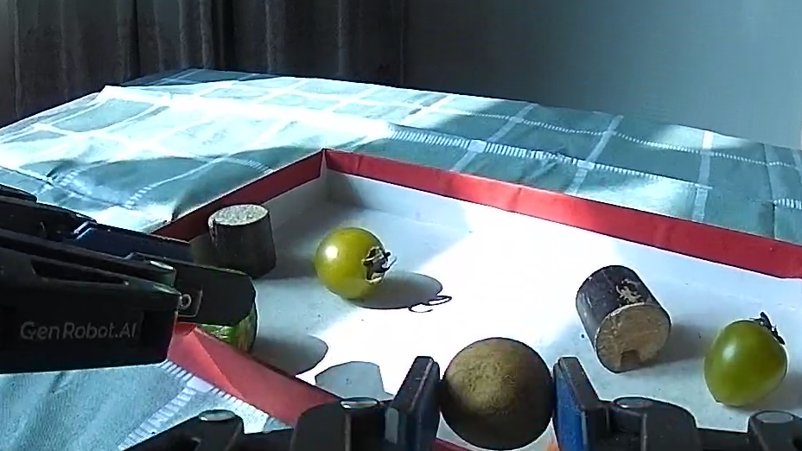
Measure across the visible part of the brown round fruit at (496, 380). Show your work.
Real size ≈ 2.4 cm
Endpoints: (496, 338), (496, 449)
Size in pixels = 449 − 338 = 111 px
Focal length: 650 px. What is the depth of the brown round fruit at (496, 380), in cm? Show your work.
Distance from the camera = focal length × real size / size in pixels = 650 × 2.4 / 111 = 14.1 cm
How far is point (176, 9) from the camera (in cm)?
91.8
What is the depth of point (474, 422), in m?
0.132
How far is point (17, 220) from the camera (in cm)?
16.2
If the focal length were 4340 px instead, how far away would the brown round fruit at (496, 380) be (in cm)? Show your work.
Distance from the camera = focal length × real size / size in pixels = 4340 × 2.4 / 111 = 93.8 cm
